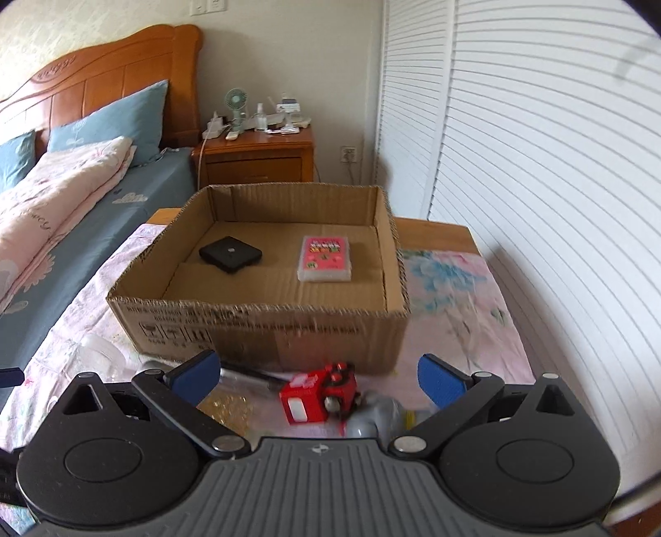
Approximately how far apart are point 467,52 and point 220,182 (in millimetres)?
982

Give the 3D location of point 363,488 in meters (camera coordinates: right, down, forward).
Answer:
(0.008, 0.036, 0.045)

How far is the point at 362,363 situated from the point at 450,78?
69.3 cm

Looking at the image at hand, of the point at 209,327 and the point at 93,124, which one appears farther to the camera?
the point at 93,124

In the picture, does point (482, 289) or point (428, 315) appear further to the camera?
point (482, 289)

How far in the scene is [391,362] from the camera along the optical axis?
0.244 m

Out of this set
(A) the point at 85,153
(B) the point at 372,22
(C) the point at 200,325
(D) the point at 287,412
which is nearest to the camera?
(D) the point at 287,412

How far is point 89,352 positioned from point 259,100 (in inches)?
54.69

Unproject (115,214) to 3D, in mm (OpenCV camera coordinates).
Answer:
(-569, -194, 708)

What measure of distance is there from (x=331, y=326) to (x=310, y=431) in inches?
3.36

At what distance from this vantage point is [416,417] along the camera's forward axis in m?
0.192

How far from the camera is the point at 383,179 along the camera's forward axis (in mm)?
1361

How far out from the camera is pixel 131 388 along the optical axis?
7.7 centimetres

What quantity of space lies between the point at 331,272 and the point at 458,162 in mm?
498

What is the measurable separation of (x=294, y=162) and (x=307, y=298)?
3.070ft

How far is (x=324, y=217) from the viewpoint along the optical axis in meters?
0.430

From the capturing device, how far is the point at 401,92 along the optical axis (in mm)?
967

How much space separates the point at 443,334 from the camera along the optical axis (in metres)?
0.291

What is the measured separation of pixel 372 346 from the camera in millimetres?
231

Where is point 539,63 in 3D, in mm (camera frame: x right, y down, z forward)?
(334, -335, 282)

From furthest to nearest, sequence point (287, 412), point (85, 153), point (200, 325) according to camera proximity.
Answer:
point (85, 153), point (200, 325), point (287, 412)

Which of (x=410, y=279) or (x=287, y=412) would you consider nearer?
(x=287, y=412)

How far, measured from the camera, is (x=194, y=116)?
111.0 cm
